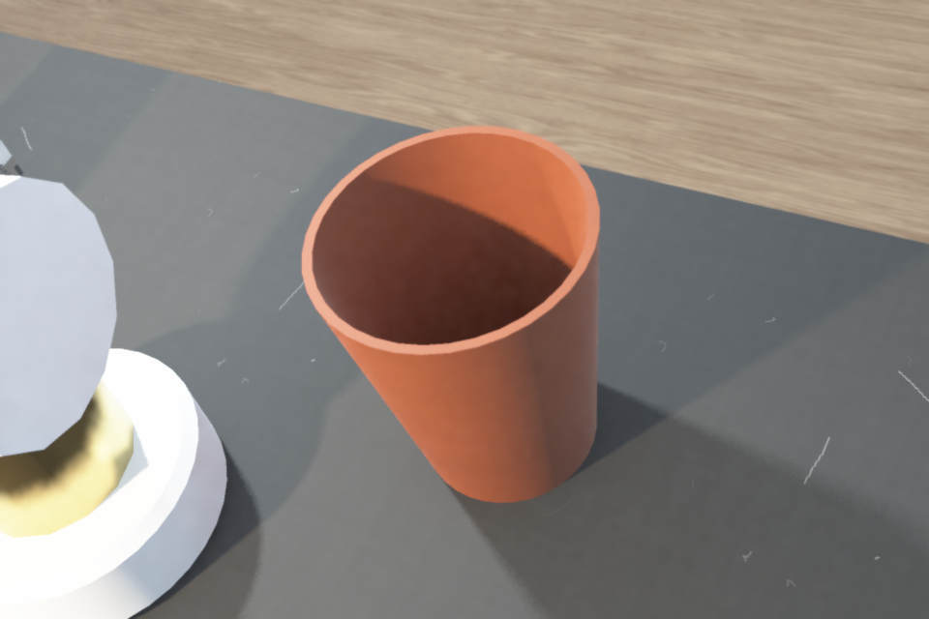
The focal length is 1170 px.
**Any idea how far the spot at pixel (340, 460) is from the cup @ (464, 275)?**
Around 8.1 centimeters.

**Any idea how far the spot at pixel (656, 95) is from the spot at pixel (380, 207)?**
Around 154.1 centimeters.

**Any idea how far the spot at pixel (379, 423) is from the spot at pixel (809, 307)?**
Around 15.8 centimeters.

